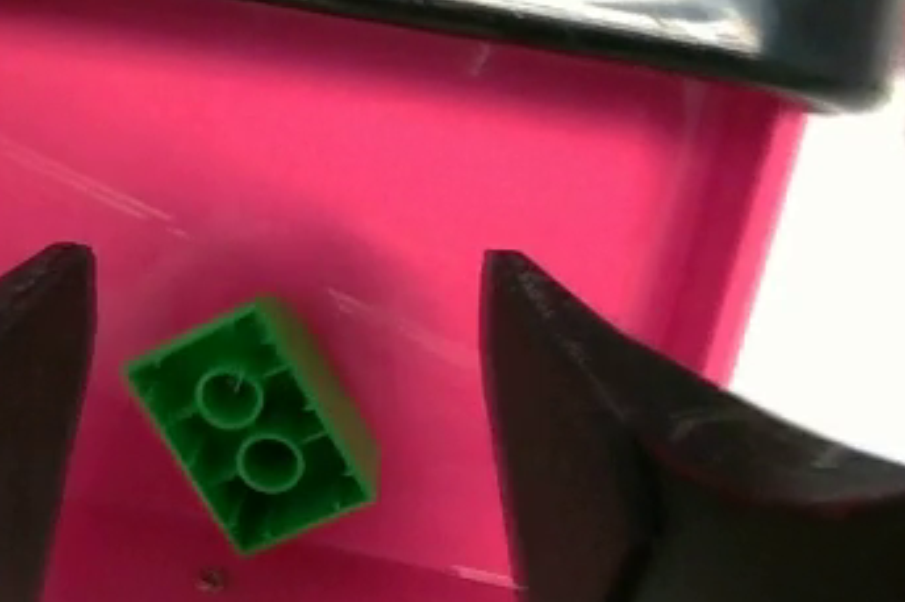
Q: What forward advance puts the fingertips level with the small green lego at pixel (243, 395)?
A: about 1.6 cm
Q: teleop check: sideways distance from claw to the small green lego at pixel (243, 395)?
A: left: 1.1 cm
